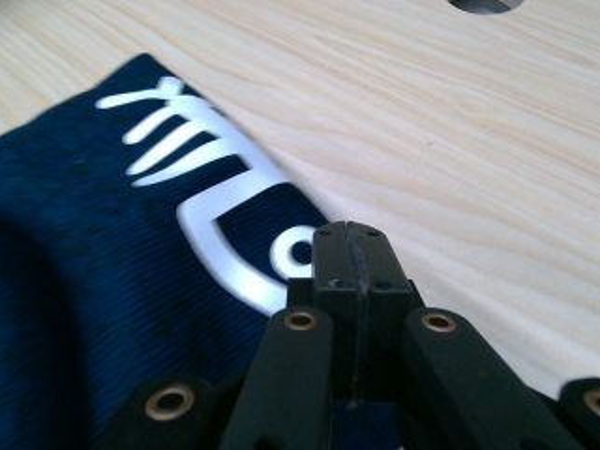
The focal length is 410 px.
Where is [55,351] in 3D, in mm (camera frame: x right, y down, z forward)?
(-86, 45, 144)

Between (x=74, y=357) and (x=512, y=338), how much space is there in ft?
0.519

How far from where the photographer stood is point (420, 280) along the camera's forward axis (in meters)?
0.162

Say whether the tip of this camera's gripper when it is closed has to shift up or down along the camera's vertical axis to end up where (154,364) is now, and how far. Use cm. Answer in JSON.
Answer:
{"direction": "down", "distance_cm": 4.0}

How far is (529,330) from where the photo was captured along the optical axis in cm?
14.8

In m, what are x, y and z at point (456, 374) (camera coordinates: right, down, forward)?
(0.023, 0.022, 0.058)

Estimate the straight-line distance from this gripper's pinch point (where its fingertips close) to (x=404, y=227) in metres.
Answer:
0.071

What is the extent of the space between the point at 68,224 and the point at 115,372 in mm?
77

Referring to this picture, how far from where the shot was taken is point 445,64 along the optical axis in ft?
0.704

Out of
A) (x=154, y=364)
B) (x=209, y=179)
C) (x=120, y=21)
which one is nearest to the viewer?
(x=154, y=364)

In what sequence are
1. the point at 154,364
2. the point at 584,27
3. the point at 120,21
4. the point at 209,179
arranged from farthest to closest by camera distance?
the point at 120,21 → the point at 584,27 → the point at 209,179 → the point at 154,364

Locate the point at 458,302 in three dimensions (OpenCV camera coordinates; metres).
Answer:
(0.061, 0.030, 0.157)

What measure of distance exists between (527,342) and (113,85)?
0.801ft

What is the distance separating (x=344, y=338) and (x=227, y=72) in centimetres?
19.7

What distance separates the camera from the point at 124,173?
196 millimetres

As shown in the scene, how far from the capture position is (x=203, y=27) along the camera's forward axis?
0.256 metres

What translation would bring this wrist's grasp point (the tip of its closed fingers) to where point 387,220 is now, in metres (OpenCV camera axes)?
(0.028, -0.008, 0.065)

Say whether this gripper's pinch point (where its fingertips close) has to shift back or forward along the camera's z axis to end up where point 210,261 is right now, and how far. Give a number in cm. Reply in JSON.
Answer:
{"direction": "forward", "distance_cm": 5.4}

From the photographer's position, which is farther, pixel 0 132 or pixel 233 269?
pixel 0 132

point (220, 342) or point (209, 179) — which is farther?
point (209, 179)

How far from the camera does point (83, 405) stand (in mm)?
133

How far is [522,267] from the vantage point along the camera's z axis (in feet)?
0.523

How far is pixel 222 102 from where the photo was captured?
0.223 meters

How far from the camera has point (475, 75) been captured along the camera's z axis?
0.684 ft

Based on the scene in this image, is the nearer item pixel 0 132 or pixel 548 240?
pixel 548 240

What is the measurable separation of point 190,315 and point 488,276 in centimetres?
11.6

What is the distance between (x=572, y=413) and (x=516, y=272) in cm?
11.5
